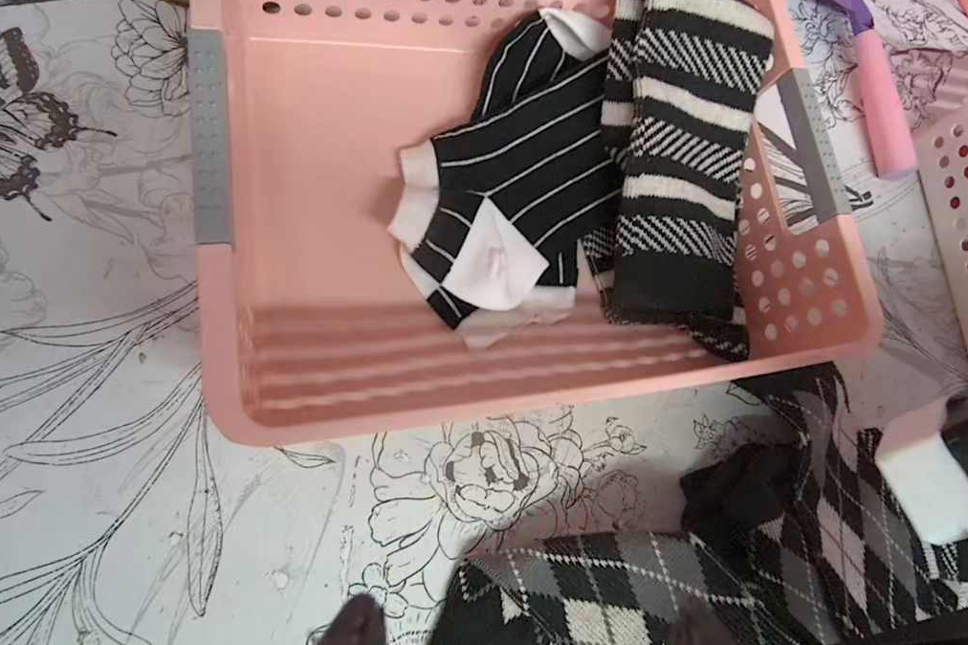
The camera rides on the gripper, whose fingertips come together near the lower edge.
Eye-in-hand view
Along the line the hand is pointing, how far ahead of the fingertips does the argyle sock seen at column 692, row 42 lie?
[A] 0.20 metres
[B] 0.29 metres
[B] 0.29 metres
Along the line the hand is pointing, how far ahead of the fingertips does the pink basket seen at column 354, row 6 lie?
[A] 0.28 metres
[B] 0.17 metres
[A] 0.28 metres
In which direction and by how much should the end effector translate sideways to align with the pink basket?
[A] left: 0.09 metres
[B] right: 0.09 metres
[A] left: 0.09 metres
